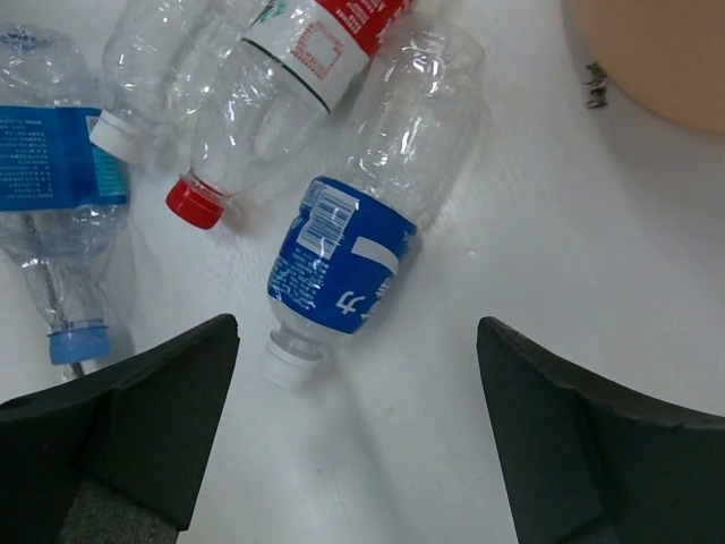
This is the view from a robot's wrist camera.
1. If you crop this photo from the top edge downward, is the blue cap at [79, 345] the last of the two to be cut away, compared with the white cap at [119, 138]?
A: no
B: yes
B: yes
2. If you extend the line from the blue cap at [79, 345] through the red cap at [195, 204] beyond the red cap at [195, 204], does it keep heading left or right horizontally?
A: left
B: right
B: right
3. On which side should I place a label so it sits over the blue cap at [79, 345], left or right?
A: right
B: left
B: left
4. If a hook dragged the white cap at [119, 138] horizontally until it lined up with the picture's centre, would it move right or left?
A: left
B: right
B: right
5. With y measured upward from the image's bottom edge, is the y of the blue cap at [79, 345] less than the y of the white cap at [119, 138]?
A: no
B: yes
B: yes
